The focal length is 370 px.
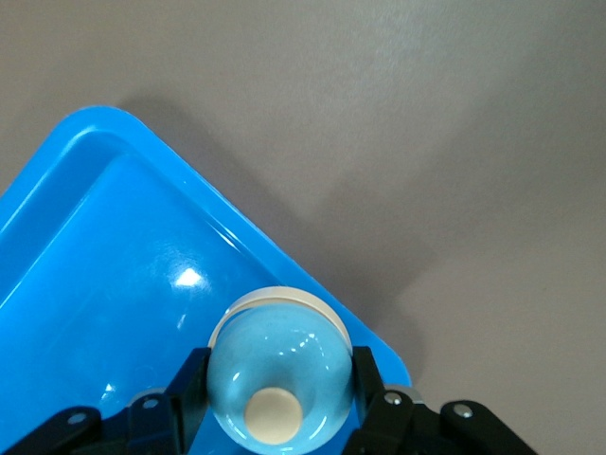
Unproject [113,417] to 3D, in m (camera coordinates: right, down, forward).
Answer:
(-0.060, 0.059, 0.113)

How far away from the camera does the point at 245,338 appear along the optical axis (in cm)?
13.2

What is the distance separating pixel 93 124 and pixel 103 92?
0.04 meters

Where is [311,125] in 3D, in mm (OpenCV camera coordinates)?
(4, -65, 229)

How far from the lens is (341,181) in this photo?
0.23 m

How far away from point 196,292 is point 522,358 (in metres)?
0.22

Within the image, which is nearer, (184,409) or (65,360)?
(184,409)

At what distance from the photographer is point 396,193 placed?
0.760ft

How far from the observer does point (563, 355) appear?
0.24 metres

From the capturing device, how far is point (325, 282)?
0.794 ft

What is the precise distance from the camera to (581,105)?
8.58 inches

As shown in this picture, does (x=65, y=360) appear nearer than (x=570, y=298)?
No

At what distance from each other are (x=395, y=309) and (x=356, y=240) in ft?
0.17

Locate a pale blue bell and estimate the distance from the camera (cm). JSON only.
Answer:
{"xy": [277, 374], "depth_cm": 12.6}

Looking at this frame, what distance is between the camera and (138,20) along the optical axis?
0.23m

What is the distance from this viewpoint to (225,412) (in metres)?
0.13

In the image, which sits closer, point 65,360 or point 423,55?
point 423,55
